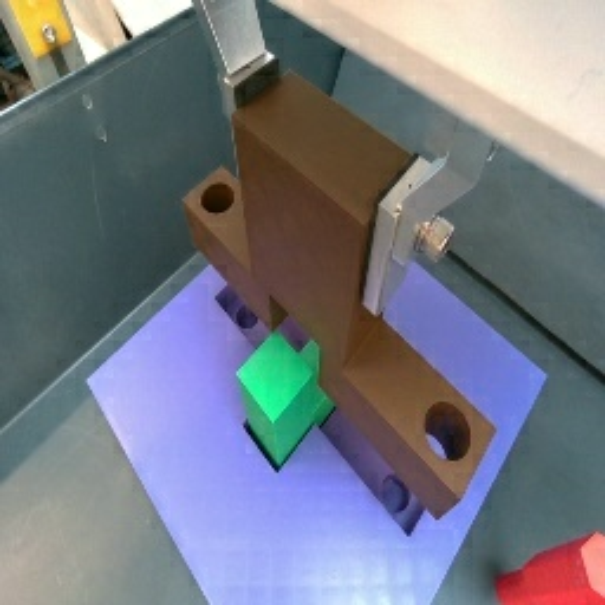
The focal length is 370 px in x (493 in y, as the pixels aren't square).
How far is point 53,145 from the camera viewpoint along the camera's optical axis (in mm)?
261

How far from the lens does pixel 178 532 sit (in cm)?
21.3

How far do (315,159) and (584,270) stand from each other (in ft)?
0.99

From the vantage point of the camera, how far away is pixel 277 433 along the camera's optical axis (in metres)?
0.20

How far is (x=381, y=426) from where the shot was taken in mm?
161

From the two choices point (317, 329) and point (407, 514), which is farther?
point (407, 514)

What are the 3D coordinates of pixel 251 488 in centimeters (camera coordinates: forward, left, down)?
(22.4, 2.7, 8.5)

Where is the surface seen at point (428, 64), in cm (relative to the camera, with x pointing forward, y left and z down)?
(7.1, -2.6, -3.5)

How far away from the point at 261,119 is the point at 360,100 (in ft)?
1.03

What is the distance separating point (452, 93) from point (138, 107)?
11.27 inches

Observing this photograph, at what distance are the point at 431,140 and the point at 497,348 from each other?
0.18m

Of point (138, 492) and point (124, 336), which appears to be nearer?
point (138, 492)

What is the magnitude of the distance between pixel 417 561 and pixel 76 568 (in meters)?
0.23

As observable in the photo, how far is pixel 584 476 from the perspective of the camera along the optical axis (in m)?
0.28

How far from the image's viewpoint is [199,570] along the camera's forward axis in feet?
0.67

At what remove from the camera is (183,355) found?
0.26 metres

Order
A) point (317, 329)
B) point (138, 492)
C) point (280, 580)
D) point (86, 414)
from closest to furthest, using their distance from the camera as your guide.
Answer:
point (317, 329) < point (280, 580) < point (138, 492) < point (86, 414)

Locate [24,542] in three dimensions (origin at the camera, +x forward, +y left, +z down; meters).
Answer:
(0.259, 0.192, 0.128)

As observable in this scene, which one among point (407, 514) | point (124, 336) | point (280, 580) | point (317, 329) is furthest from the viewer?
point (124, 336)

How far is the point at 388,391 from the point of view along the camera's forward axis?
161 mm

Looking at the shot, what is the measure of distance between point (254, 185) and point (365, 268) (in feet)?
0.16

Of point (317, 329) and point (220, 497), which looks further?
point (220, 497)

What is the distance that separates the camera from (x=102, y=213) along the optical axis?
29.9cm
